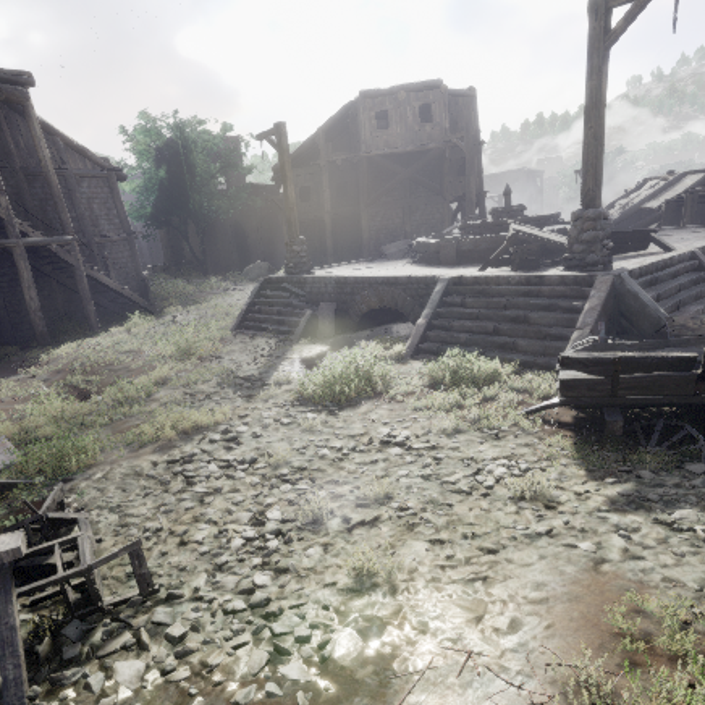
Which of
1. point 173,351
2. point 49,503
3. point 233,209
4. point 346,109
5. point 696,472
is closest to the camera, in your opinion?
point 49,503

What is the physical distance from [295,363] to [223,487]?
6.30 m

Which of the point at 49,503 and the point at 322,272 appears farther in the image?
the point at 322,272

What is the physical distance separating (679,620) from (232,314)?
767 inches

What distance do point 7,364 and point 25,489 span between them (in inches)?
509

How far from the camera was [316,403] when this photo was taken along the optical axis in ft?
30.6

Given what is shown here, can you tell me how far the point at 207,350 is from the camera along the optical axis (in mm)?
14758

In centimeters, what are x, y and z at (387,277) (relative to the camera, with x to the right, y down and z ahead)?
(89, -193, 1406)

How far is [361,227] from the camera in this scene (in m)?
33.8

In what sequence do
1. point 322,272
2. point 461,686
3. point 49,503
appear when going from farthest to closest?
point 322,272 > point 49,503 > point 461,686

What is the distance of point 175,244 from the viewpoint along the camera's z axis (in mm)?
47177

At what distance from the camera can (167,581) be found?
4.69 metres

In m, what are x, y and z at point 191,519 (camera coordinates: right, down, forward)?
(-1.88, 1.95, 5.77)

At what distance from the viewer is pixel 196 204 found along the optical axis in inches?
1428

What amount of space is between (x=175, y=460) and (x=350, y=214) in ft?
97.7

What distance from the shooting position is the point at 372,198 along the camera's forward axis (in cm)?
3209

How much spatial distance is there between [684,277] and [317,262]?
28412 mm

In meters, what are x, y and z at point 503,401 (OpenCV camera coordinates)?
(2.43, 0.82, 8.45)

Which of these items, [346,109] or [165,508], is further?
[346,109]

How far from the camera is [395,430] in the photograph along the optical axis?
7810 mm

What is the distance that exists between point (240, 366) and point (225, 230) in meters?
34.1

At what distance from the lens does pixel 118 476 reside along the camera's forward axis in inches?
281

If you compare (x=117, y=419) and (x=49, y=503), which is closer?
(x=49, y=503)
